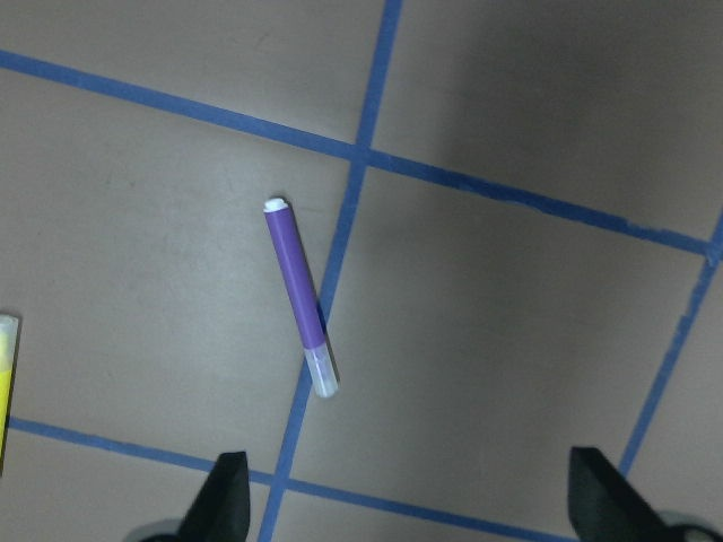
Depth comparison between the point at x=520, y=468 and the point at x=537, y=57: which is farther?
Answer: the point at x=520, y=468
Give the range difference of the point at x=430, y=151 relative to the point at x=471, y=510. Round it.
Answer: about -7 cm
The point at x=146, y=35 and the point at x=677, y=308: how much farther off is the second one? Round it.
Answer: about 5 cm
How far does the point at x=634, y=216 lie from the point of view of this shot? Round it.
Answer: about 34 cm
